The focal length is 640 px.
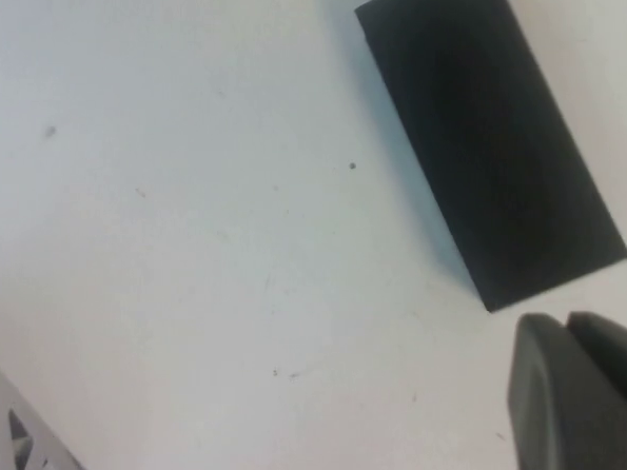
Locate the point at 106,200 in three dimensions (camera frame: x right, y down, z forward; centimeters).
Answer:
(-12.5, -2.1, 39.0)

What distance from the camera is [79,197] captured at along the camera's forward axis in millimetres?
395

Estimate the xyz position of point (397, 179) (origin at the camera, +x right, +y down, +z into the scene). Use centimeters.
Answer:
(4.6, -3.0, 34.6)

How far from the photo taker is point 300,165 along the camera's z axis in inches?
14.24

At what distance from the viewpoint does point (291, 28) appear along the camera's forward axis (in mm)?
367

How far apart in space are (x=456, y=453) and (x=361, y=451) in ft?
0.164

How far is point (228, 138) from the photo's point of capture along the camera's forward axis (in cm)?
37.2

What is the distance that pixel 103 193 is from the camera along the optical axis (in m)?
0.391

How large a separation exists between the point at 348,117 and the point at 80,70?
17.3 centimetres

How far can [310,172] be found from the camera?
0.360m

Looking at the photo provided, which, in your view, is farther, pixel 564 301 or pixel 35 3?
pixel 35 3

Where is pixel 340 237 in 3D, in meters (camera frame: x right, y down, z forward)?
(0.015, 0.001, 0.354)

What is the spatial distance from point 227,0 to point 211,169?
0.324 ft

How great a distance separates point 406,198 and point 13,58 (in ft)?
0.883

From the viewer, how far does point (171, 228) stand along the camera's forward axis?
378 mm

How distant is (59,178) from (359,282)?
19.9 centimetres

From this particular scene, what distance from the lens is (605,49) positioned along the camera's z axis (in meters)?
0.319

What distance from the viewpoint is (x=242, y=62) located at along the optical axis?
1.224 feet

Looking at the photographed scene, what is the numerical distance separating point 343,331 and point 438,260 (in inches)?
2.56

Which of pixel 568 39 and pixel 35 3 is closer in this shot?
pixel 568 39
